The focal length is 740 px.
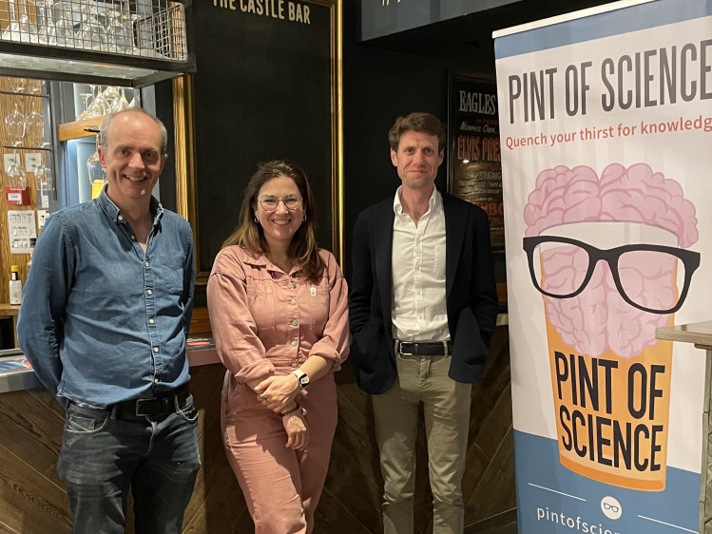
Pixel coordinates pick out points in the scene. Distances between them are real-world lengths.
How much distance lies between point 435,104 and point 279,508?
271cm

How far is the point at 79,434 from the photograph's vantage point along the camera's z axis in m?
2.07

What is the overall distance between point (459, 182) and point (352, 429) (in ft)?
6.14

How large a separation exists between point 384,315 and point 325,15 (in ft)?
5.83

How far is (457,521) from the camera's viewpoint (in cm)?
286

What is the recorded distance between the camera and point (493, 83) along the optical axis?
4.59m

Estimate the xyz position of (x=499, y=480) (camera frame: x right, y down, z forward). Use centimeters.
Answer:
(74, 109, 379)

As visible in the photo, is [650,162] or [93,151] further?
[93,151]

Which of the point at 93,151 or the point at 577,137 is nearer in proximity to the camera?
the point at 577,137

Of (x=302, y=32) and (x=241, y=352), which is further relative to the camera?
(x=302, y=32)

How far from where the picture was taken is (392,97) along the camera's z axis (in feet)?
13.5

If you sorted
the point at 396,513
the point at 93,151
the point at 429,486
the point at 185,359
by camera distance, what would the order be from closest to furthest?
the point at 185,359 < the point at 396,513 < the point at 429,486 < the point at 93,151

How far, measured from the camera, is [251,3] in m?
3.53

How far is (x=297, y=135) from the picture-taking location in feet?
12.2

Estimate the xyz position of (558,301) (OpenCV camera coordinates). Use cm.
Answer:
(71, 12, 259)

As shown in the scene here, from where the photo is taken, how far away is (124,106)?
3539 millimetres

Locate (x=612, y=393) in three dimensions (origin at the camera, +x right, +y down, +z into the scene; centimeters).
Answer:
(85, 42, 245)

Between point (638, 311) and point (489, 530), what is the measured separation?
1842 mm

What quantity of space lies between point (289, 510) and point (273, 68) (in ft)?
7.05

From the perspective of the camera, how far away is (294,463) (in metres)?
2.49

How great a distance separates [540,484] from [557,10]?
2.25m

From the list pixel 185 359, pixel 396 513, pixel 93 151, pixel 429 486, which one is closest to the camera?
pixel 185 359

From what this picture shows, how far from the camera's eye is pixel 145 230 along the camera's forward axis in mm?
2248
